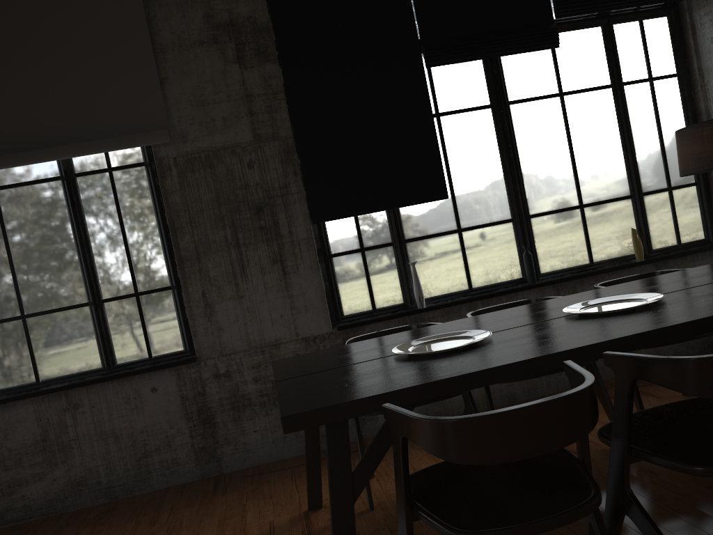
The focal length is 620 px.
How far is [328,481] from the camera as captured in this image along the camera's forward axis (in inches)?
97.4

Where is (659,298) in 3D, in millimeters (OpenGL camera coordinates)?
(1587, -58, -3231)

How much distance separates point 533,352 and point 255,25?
12.5 ft

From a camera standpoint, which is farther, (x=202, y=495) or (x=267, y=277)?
(x=267, y=277)

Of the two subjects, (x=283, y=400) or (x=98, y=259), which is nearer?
(x=283, y=400)

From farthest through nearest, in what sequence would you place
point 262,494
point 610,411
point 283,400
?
point 262,494 > point 610,411 > point 283,400

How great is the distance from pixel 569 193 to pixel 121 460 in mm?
4510

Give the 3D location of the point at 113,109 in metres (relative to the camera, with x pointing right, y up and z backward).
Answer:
(-1.93, 1.41, -4.89)

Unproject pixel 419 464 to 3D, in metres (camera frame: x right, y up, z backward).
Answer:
(0.45, -1.27, -4.41)

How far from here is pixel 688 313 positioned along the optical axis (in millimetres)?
2784

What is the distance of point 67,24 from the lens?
482 cm

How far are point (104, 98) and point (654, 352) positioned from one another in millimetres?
5259

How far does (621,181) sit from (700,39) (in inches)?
57.9

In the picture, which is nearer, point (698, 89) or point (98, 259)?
point (98, 259)

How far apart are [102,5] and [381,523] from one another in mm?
4365

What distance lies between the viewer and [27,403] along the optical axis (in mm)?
4863

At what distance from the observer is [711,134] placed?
4840 mm

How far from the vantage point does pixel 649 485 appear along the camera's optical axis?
11.1 ft

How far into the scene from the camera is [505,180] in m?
5.56

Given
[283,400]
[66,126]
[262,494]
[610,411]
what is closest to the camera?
[283,400]

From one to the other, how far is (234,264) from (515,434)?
3.56m

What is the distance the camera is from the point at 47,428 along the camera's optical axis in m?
4.89

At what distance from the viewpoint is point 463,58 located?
5.36 m
